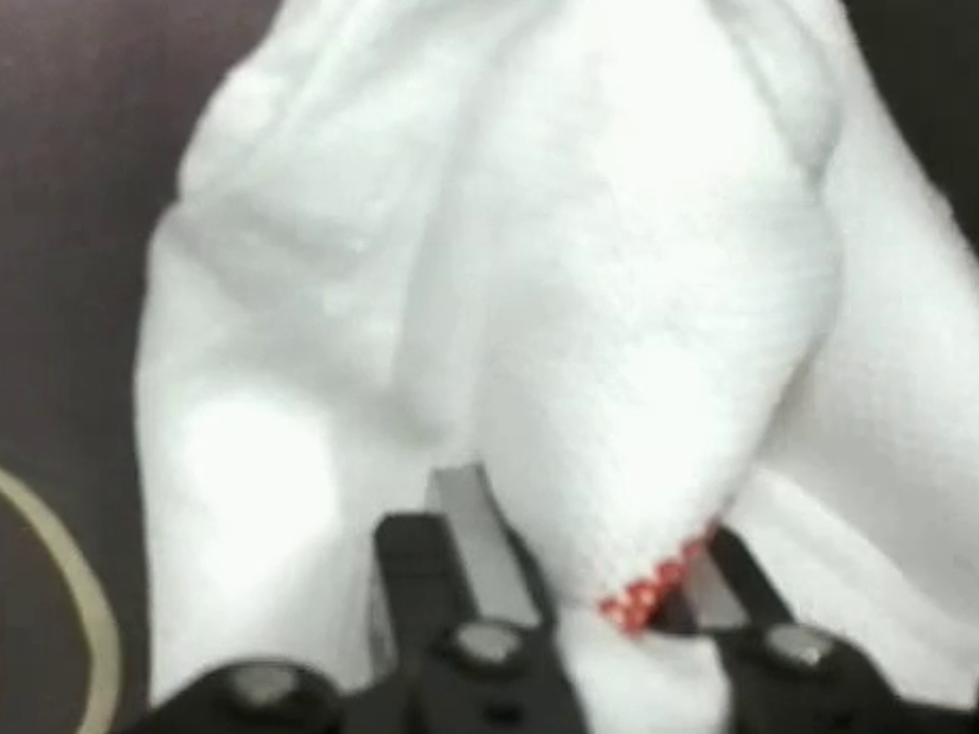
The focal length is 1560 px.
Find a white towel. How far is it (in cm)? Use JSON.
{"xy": [562, 248], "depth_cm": 14.0}
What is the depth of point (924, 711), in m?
0.128
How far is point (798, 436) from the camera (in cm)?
15.5
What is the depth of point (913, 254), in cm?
15.0
